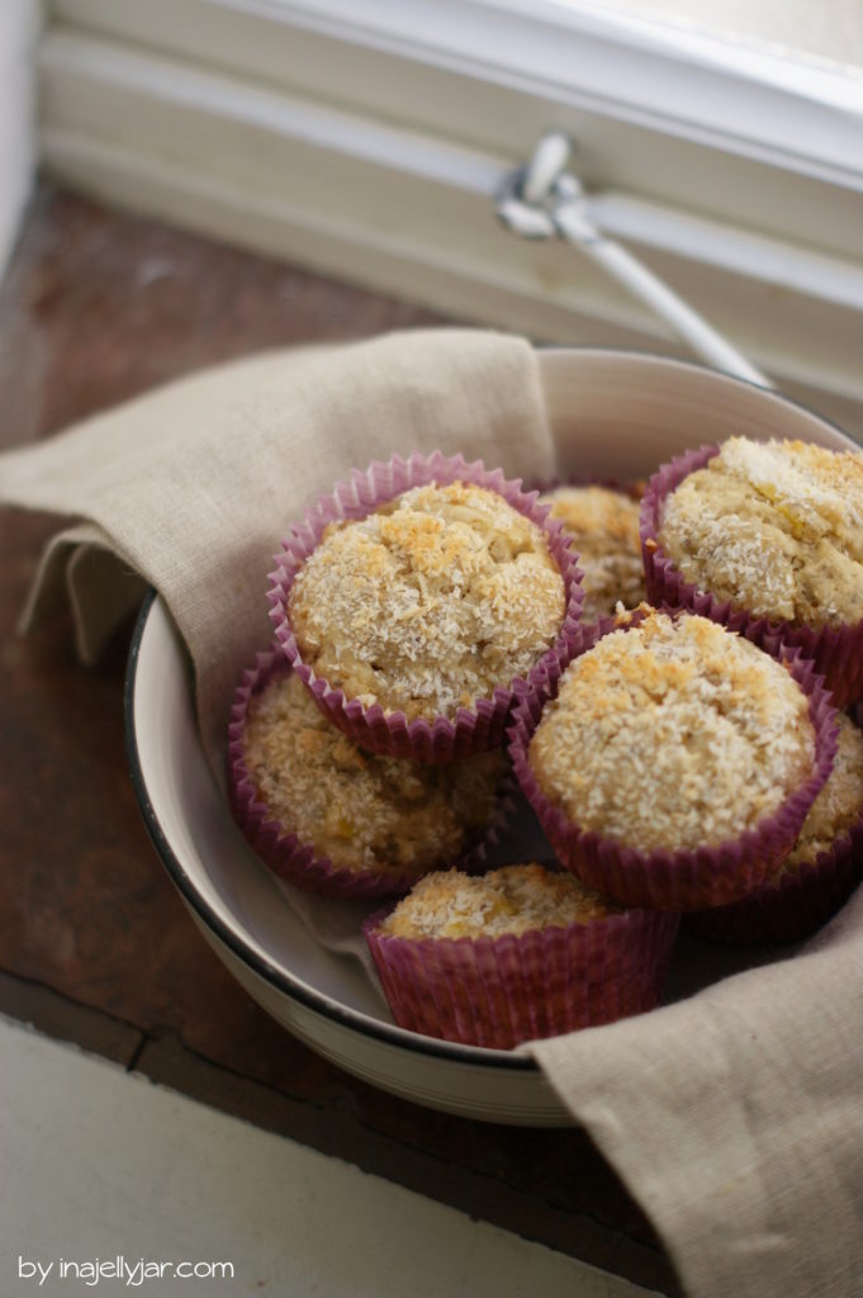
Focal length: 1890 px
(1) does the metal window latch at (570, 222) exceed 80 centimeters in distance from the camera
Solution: No
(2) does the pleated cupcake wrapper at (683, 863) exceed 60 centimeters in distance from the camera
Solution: No
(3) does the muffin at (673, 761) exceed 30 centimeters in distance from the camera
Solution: Yes
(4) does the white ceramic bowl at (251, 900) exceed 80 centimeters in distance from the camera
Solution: No
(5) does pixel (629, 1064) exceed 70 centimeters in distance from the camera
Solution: No
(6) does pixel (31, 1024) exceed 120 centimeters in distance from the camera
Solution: No
